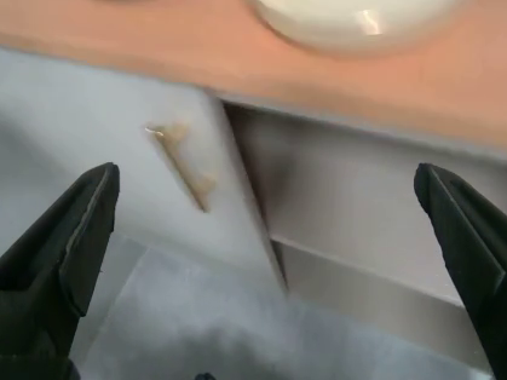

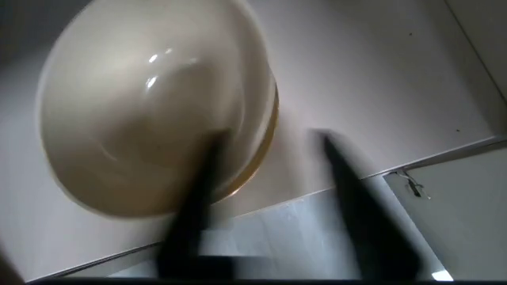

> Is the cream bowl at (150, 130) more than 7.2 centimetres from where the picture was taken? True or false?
true
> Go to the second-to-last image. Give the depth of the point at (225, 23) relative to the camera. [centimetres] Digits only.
30.7
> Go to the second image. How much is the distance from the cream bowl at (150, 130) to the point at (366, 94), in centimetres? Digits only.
16.2
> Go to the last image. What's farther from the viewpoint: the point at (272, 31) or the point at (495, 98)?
point at (272, 31)
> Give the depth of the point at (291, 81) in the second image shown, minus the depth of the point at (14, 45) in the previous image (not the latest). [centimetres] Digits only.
-12.0
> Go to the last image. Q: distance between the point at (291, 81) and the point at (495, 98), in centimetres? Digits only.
14.0
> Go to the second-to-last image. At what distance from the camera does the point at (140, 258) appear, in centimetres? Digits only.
105.3
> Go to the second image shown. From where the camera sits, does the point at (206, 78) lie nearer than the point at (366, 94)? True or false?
true
